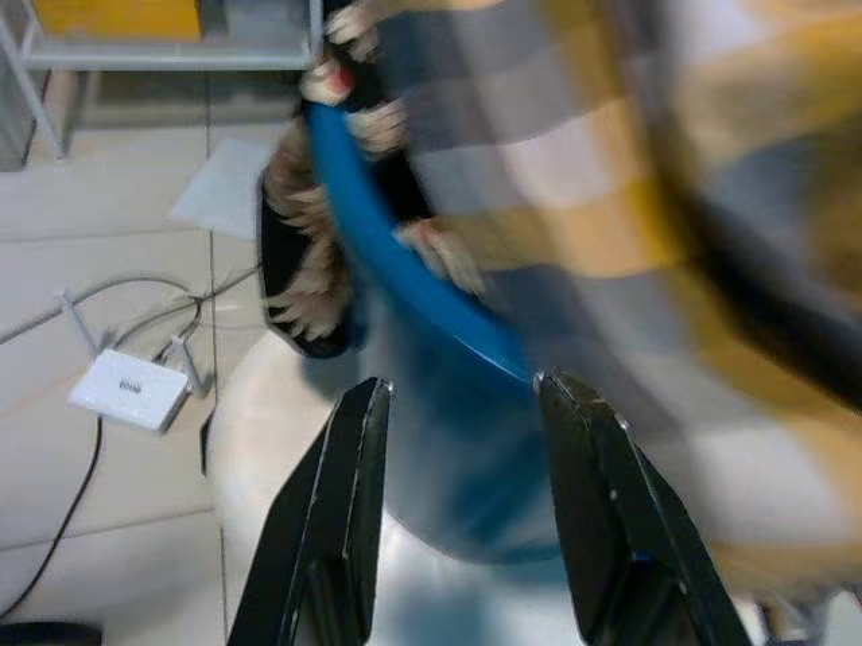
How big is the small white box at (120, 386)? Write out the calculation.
Physical span ≈ 17.2 cm
Edges: (87, 374), (179, 407)
Span in the image = sqrt((179 - 87)^2 + (407 - 374)^2) = 98 px
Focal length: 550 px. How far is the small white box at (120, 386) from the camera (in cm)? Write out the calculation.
Distance = focal length * physical span / span in the image = 550 * 17.2 / 98 = 96.5 cm
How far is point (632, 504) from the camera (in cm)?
7.6
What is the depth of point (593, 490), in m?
0.08
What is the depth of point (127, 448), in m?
0.87
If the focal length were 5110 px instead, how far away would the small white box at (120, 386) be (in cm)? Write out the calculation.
Distance = focal length * physical span / span in the image = 5110 * 17.2 / 98 = 896.9 cm
